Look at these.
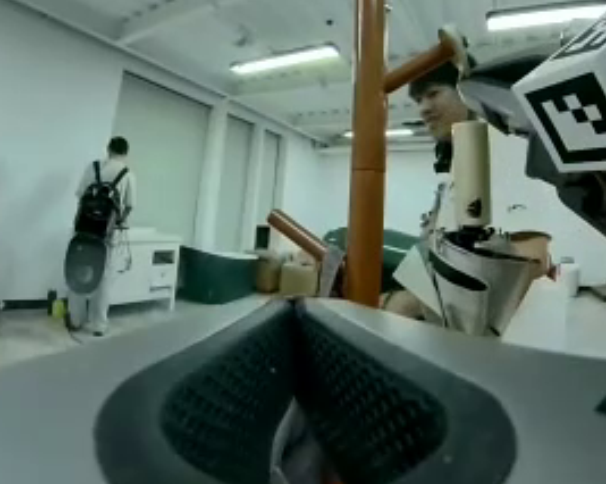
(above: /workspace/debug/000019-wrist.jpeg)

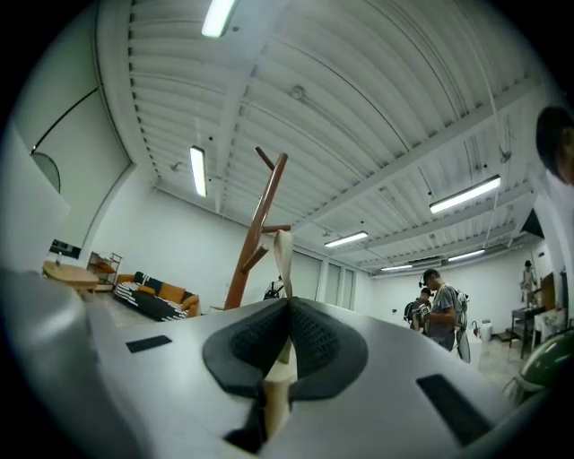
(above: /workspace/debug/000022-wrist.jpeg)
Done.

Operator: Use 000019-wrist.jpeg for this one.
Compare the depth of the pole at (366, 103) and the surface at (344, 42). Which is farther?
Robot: surface at (344, 42)
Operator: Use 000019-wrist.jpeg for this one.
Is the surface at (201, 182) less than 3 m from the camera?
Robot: no
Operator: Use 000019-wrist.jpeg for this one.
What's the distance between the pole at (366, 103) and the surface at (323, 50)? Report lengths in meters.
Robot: 3.20
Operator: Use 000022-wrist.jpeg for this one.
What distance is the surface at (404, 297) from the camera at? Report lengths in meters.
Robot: 4.64
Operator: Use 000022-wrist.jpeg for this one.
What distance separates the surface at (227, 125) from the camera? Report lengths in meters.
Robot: 1.48
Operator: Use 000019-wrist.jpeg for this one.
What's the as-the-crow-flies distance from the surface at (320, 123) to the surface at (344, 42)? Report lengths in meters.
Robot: 2.56
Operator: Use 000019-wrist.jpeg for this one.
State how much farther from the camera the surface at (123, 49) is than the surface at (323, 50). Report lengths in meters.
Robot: 0.56
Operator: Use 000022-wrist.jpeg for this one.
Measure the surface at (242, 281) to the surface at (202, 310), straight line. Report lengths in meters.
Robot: 4.37
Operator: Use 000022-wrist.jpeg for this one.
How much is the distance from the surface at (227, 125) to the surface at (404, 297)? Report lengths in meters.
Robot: 8.20
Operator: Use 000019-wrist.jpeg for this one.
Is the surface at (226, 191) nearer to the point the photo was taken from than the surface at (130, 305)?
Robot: no
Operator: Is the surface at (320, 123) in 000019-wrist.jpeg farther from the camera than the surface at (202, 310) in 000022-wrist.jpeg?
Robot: yes
